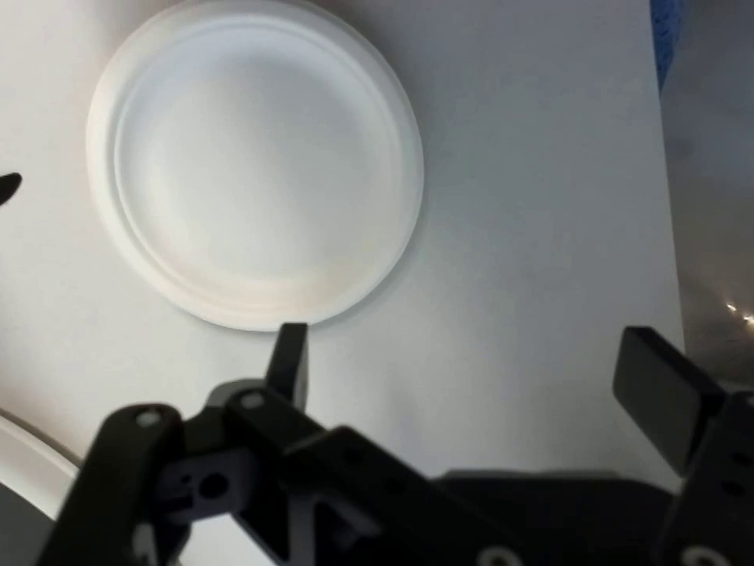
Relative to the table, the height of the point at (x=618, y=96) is 0 mm.
